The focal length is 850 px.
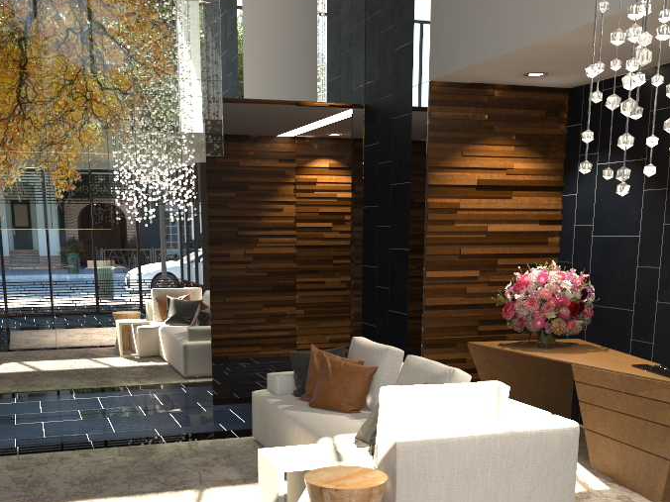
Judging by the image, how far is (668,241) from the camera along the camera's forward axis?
6430 millimetres

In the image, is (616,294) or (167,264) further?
(167,264)

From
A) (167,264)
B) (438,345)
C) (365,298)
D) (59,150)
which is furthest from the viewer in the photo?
(365,298)

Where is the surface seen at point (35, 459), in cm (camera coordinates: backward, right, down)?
(-602, -219, 150)

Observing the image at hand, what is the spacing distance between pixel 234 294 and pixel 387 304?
11.8 ft

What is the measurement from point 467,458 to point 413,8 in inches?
177

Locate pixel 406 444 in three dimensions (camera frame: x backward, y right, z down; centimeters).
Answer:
(-400, 35, 91)

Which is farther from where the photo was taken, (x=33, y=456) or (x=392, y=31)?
(x=392, y=31)

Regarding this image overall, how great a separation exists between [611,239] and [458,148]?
1.43 m

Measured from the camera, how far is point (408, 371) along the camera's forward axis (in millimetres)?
5395

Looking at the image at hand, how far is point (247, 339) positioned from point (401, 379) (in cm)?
597

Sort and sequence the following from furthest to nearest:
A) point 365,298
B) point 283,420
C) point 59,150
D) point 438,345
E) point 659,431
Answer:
point 365,298
point 438,345
point 59,150
point 283,420
point 659,431

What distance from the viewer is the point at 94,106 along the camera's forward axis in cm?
677

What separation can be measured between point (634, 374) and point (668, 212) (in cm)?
152

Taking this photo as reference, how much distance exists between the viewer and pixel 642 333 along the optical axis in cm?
662

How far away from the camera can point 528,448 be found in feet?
13.9

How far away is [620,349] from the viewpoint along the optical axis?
6852mm

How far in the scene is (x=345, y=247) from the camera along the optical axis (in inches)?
457

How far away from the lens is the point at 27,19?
21.7ft

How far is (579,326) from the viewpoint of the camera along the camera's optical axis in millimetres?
6656

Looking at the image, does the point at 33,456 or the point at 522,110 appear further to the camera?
the point at 522,110

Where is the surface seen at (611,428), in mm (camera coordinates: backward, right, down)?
(-5650, 1847, 1176)

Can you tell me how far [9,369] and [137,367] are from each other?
112 centimetres
